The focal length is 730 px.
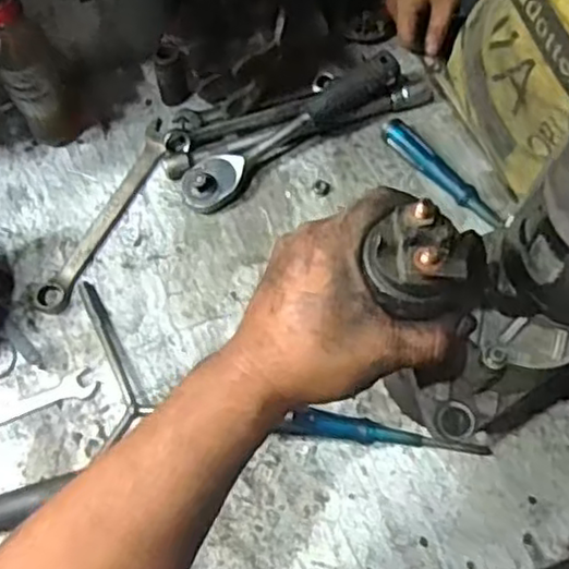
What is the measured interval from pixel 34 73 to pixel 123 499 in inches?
15.91

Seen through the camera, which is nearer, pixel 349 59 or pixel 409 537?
pixel 409 537

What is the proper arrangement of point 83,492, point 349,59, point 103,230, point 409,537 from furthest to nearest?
point 349,59
point 103,230
point 409,537
point 83,492

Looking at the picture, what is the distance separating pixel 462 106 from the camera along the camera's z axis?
734mm

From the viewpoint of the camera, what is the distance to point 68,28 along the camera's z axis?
0.678m

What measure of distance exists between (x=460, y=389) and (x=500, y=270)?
0.091 m

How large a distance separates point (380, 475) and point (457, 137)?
0.327 metres

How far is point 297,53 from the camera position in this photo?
77.8 cm

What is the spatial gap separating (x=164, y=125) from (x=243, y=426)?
0.411 meters

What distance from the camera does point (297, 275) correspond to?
413 mm

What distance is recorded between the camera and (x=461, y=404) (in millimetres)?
499

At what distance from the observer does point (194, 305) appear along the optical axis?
0.658m

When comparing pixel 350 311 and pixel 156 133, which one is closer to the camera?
pixel 350 311

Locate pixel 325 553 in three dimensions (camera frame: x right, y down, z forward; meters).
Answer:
(0.029, 0.203, 0.590)

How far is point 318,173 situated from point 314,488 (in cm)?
28.7

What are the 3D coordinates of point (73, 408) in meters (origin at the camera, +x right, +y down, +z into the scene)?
(-0.179, 0.104, 0.621)

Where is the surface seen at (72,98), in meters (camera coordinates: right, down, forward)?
(-0.225, -0.197, 0.743)

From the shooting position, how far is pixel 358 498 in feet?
1.986

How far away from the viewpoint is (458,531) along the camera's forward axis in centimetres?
60.0

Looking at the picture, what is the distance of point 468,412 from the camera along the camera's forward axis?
1.633 feet

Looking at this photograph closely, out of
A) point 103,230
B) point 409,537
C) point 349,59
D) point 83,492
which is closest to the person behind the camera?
point 83,492

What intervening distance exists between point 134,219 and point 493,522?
1.297 ft

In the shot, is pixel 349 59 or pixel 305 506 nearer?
pixel 305 506
